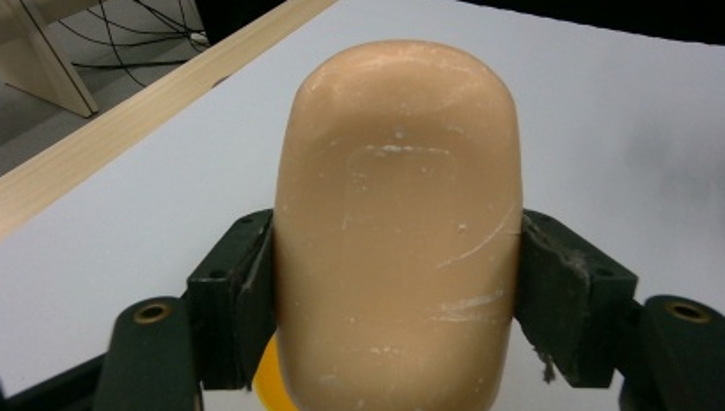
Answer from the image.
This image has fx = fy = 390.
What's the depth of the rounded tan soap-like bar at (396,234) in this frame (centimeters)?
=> 8.0
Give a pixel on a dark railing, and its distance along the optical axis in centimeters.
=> Can't see any dark railing.
